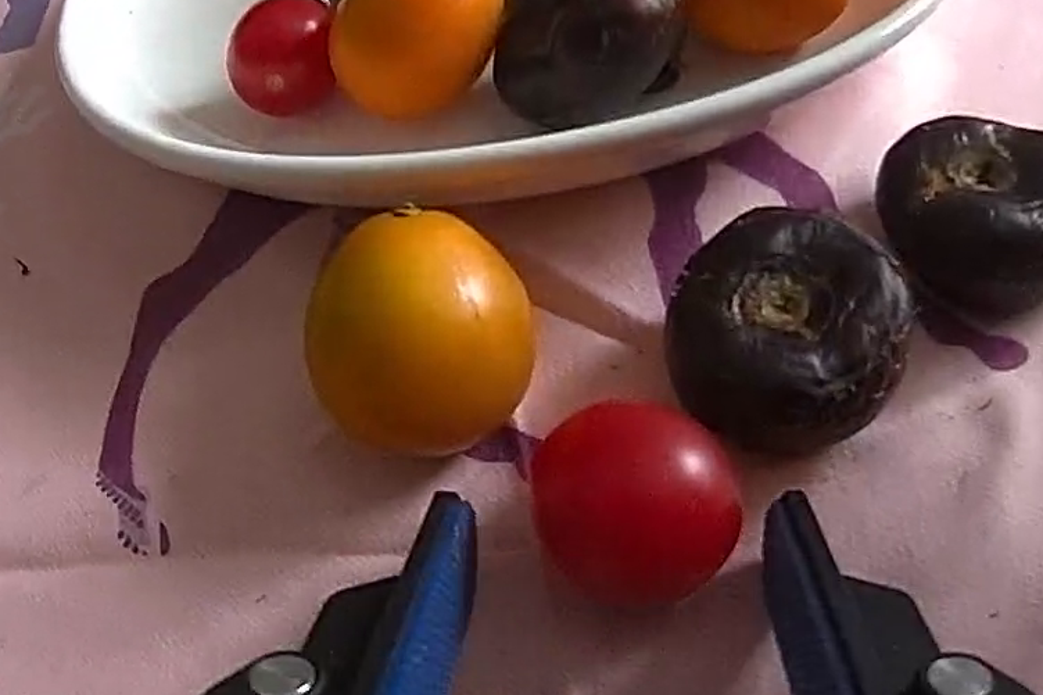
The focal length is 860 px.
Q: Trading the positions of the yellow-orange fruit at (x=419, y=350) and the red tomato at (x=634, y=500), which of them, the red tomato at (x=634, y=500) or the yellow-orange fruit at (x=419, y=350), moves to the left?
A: the red tomato
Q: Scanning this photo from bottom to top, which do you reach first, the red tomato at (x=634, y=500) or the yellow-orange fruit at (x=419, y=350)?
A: the red tomato
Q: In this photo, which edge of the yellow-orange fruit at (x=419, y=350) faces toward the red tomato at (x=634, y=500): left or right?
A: right
